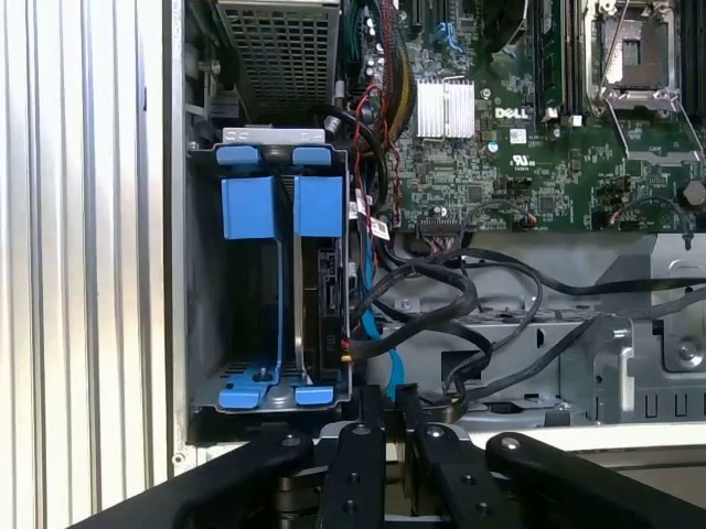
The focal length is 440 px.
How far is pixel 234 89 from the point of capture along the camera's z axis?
22.2 cm

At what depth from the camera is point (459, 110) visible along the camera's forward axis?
0.33 metres

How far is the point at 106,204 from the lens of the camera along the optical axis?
1.080 feet

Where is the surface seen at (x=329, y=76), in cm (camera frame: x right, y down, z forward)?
(-1.3, -11.1, 25.0)

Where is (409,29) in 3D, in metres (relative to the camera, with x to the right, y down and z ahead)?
(0.044, -0.185, 0.332)

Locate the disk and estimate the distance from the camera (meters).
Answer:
(329, 310), 0.196 meters

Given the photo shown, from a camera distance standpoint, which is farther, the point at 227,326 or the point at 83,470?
the point at 83,470

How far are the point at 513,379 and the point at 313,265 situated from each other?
137 mm

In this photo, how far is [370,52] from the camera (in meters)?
0.33

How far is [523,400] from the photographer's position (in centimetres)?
25.4

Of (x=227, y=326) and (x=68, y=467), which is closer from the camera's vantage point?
(x=227, y=326)

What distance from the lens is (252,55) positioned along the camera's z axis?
0.733 ft

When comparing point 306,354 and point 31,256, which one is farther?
point 31,256

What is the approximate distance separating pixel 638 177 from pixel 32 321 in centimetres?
48.5

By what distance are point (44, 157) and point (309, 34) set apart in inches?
9.61

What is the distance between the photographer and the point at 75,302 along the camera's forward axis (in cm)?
32.6

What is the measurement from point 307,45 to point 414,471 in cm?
19.9

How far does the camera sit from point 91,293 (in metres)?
0.33
